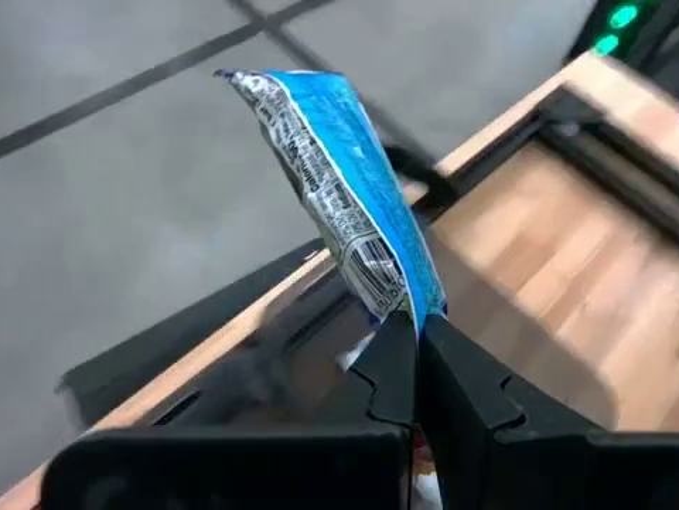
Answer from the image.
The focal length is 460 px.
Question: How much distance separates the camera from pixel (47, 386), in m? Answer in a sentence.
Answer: From where the picture was taken, pixel (47, 386) is about 1.236 meters away.

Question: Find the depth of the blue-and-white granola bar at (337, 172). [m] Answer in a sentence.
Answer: The blue-and-white granola bar at (337, 172) sits 0.113 meters from the camera.

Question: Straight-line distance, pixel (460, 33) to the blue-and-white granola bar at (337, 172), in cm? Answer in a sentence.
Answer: The real-world distance between pixel (460, 33) and the blue-and-white granola bar at (337, 172) is approximately 215.9 centimeters.

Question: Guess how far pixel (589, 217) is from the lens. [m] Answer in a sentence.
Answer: From the lens, pixel (589, 217) is about 0.419 meters away.

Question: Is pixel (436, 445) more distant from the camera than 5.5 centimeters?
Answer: Yes

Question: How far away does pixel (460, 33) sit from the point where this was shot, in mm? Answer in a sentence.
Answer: In this image, the depth of pixel (460, 33) is roughly 1974 millimeters.

